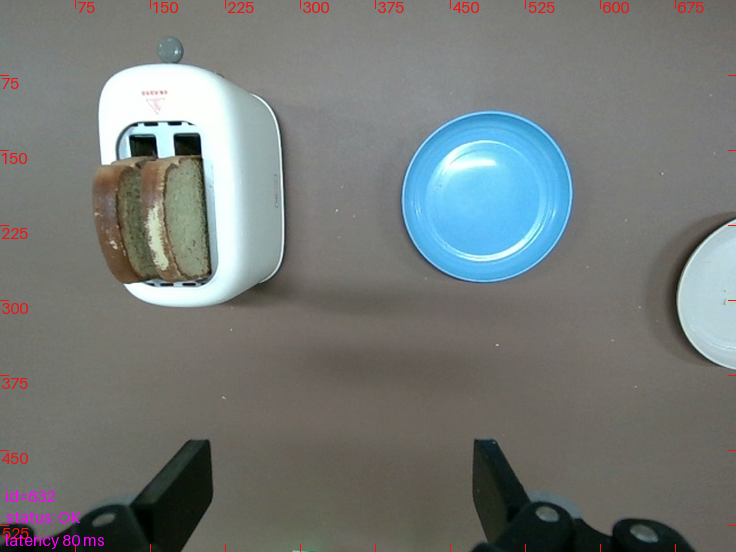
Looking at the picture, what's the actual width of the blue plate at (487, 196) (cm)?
19.8
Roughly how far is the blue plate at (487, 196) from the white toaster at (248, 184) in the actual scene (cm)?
28.0
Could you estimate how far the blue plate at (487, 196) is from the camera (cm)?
53.9
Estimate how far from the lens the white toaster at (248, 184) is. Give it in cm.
43.0
